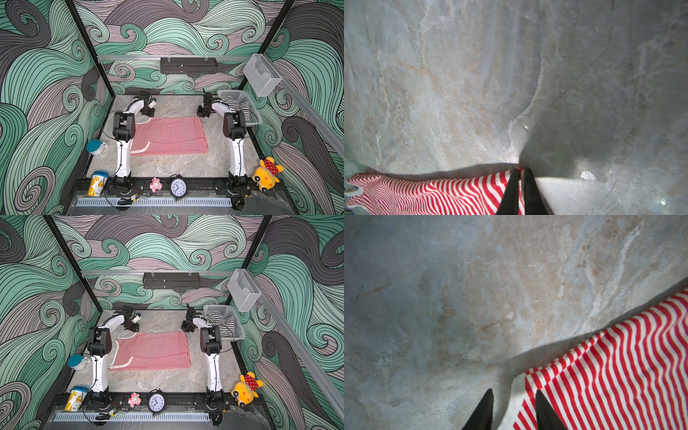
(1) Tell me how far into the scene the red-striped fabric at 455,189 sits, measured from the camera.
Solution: 133 mm
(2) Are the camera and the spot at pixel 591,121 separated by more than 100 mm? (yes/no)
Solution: no
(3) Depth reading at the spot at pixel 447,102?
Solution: 106 mm
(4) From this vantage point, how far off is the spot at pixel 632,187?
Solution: 72 mm
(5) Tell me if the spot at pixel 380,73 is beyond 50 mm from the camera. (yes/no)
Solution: yes
